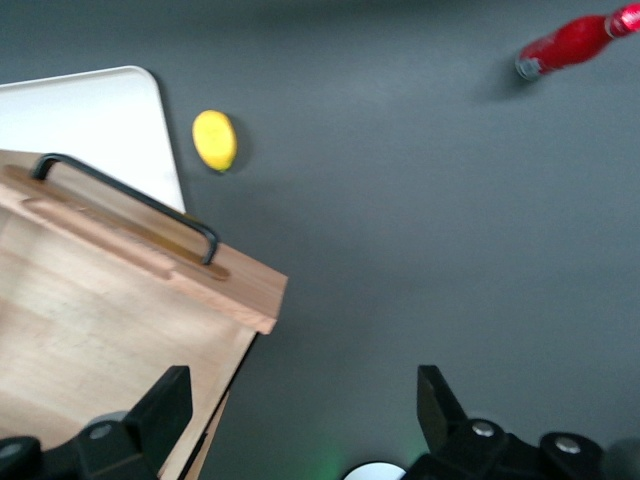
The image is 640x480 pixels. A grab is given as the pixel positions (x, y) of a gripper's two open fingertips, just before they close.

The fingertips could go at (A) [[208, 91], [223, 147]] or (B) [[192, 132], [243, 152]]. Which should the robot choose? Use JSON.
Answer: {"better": "B", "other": "finger_hits_object"}

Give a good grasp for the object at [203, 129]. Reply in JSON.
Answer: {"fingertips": [[191, 133], [244, 149]]}

